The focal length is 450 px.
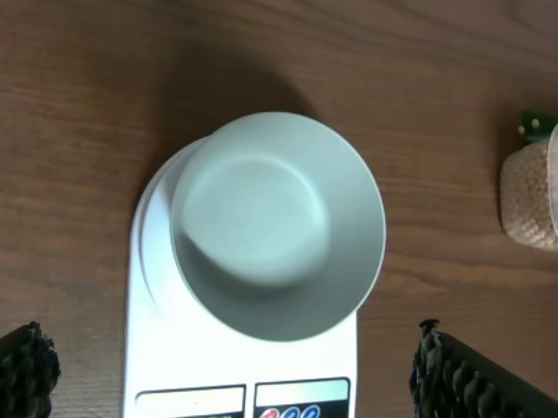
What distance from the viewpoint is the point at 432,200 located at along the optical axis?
0.377m

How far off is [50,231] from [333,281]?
0.569ft

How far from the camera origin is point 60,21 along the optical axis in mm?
279

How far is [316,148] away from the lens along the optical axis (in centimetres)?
26.0

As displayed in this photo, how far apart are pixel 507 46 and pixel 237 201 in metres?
0.320

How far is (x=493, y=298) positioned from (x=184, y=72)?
1.009 feet

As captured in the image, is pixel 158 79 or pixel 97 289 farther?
pixel 158 79

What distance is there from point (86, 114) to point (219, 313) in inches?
6.23

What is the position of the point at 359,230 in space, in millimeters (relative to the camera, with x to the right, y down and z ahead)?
(46, 12, 267)

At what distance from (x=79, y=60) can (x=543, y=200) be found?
347 mm

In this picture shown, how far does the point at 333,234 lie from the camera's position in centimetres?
28.4

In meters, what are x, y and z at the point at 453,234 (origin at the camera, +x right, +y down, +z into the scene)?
(0.141, 0.021, 0.382)

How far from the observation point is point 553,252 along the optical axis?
1.387 ft

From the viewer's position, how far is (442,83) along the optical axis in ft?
1.295

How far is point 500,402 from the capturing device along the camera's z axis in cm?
7.4

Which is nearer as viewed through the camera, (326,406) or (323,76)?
(326,406)

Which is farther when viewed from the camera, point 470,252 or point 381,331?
point 470,252

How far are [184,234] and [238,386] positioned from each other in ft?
0.338

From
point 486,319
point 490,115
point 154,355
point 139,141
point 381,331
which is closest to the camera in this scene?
point 154,355

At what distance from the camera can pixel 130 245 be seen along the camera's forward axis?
0.277 metres

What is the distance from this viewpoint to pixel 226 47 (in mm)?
322

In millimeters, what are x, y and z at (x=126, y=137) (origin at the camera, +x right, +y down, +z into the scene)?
(-101, -47, 288)

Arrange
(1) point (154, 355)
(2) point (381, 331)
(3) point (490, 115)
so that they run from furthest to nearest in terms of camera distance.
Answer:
1. (3) point (490, 115)
2. (2) point (381, 331)
3. (1) point (154, 355)
